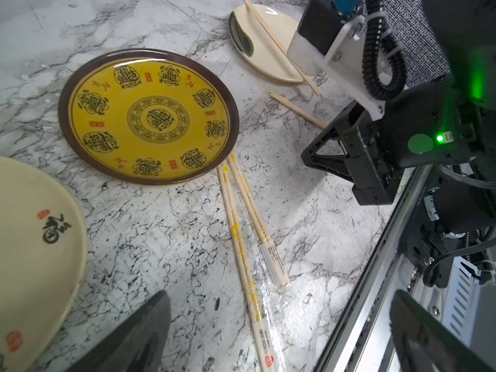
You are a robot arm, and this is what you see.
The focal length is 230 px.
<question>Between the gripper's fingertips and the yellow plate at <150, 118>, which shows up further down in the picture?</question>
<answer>The gripper's fingertips.</answer>
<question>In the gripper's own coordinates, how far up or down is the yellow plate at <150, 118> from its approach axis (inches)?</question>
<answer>1.3in up.</answer>
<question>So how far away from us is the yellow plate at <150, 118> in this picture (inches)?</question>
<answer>8.6in.</answer>
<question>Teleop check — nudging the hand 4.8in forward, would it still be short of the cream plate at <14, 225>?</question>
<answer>No.</answer>
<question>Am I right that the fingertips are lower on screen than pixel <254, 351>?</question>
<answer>No.</answer>
